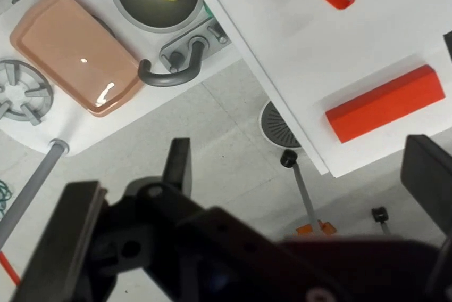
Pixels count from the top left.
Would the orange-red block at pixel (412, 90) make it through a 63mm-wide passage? Yes
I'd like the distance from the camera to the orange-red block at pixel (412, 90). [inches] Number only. 12.2
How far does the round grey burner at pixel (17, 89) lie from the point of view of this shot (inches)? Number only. 29.4
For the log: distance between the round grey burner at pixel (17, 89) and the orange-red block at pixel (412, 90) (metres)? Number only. 0.701
